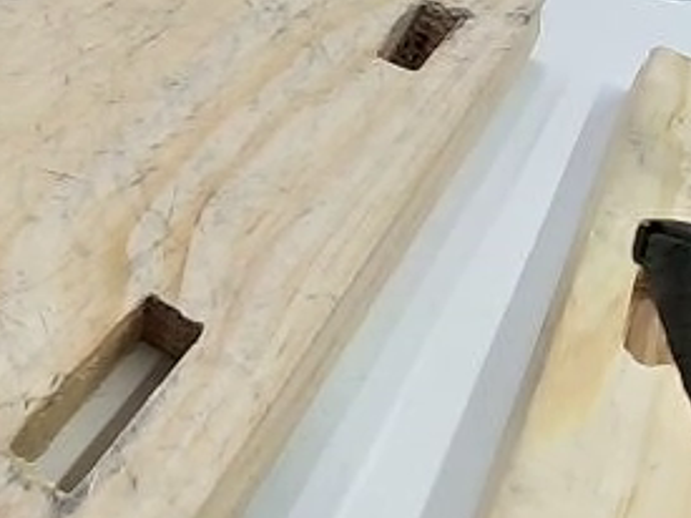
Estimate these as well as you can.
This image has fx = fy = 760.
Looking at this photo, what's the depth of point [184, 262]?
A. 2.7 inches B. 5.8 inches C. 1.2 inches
B
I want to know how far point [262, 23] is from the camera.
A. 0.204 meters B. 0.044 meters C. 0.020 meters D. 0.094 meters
A
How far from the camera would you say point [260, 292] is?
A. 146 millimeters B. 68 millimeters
A
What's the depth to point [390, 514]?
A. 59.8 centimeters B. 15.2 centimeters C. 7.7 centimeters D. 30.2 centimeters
B
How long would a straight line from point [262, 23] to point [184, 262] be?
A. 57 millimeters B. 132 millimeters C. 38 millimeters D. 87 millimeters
D
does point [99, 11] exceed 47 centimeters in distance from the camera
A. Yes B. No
B
